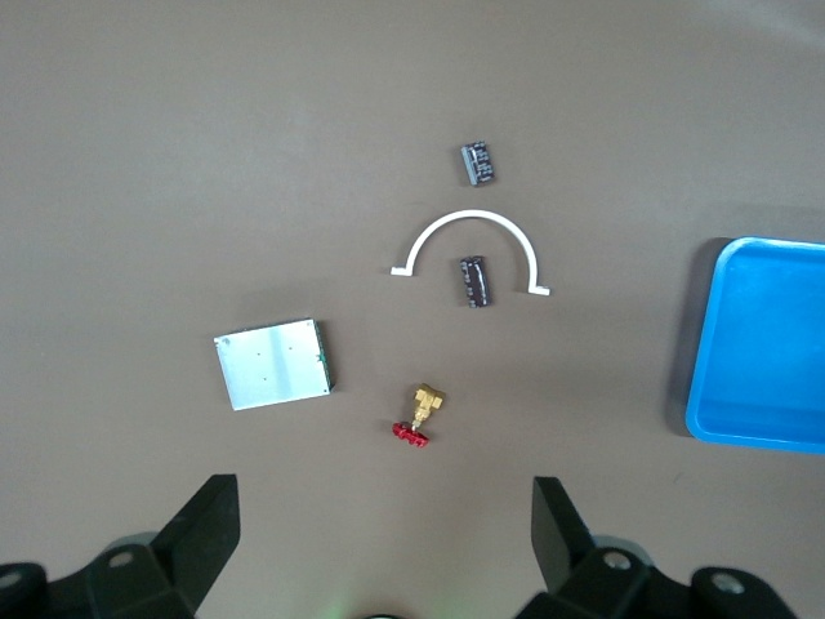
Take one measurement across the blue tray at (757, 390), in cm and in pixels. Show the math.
Physical size ≈ 26.2 cm
Edge pixels: (754, 445), (774, 240)
Size in pixels = √((774 − 754)² + (445 − 240)²) = 206 px
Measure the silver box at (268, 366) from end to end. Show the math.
Physical size ≈ 13.0 cm
Edge pixels: (225, 375), (323, 355)
Size in pixels = √((323 − 225)² + (375 − 355)²) = 100 px
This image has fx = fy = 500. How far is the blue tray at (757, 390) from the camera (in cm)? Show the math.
Distance from the camera = focal length × physical size ÷ size in pixels = 500 × 26.2 ÷ 206 = 63.6 cm
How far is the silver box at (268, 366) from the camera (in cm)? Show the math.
Distance from the camera = focal length × physical size ÷ size in pixels = 500 × 13.0 ÷ 100 = 65.0 cm
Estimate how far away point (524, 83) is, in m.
0.602
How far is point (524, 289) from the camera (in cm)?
64.3
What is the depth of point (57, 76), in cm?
61.4
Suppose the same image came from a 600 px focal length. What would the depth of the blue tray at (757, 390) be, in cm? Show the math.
Distance from the camera = focal length × physical size ÷ size in pixels = 600 × 26.2 ÷ 206 = 76.3 cm
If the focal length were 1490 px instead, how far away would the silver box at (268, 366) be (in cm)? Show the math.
Distance from the camera = focal length × physical size ÷ size in pixels = 1490 × 13.0 ÷ 100 = 193.7 cm
